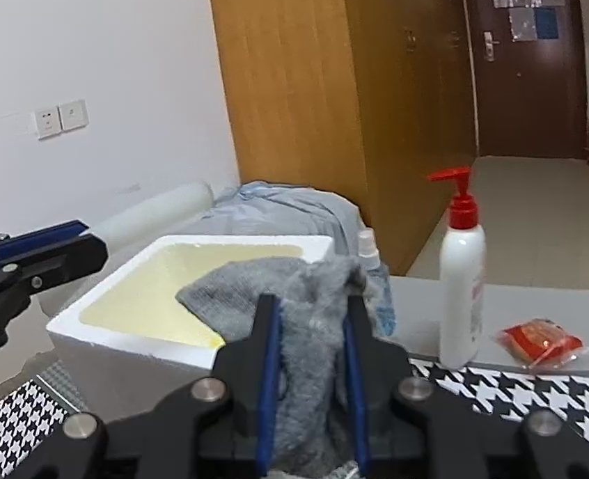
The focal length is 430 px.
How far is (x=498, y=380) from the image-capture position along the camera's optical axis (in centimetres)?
36.8

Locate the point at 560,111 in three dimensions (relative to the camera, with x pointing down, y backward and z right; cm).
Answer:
(-105.2, -303.9, 229.0)

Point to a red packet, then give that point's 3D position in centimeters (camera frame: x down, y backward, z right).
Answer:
[539, 342], at (10.9, -36.8, 24.2)

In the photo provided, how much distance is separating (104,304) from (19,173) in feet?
3.141

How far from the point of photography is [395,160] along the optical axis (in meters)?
1.757

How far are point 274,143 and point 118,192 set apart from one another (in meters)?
0.650

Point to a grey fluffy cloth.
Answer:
(301, 350)

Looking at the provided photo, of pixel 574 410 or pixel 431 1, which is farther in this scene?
pixel 431 1

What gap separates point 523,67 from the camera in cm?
305.6

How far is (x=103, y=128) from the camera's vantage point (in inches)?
48.54

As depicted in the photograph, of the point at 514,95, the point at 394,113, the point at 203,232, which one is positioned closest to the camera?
the point at 203,232

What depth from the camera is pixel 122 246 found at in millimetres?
199

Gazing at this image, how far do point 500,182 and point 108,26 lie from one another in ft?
9.172

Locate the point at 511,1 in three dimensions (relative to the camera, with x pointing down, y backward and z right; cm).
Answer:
(-196.9, -284.8, 183.4)

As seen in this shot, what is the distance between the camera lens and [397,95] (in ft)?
5.663

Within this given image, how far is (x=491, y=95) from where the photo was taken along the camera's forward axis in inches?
130.57

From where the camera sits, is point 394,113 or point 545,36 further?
point 545,36

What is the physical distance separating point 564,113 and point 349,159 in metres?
2.708

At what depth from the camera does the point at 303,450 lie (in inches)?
4.25
